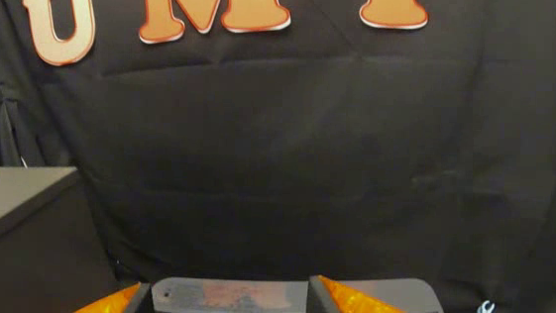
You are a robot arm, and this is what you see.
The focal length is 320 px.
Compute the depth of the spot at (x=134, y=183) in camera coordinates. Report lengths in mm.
approx. 959 millimeters

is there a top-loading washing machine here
nope

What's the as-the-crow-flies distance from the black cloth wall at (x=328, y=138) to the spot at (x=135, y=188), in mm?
approx. 631 millimeters

